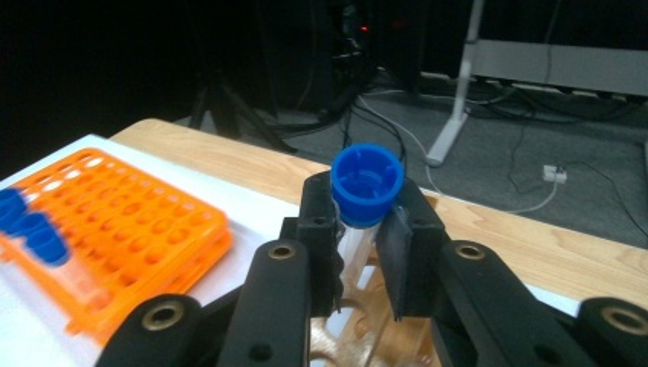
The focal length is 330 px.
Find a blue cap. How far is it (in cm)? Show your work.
Location: (367, 175)
Endpoints: (366, 144), (366, 227)
Apparent size = 227 − 144 = 83 px
Actual size ≈ 2.2 cm
Distance = focal length × actual size / apparent size = 330 × 2.2 / 83 = 8.7 cm
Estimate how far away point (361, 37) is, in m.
1.85
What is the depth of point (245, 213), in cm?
35.2
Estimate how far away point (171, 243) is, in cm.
27.1
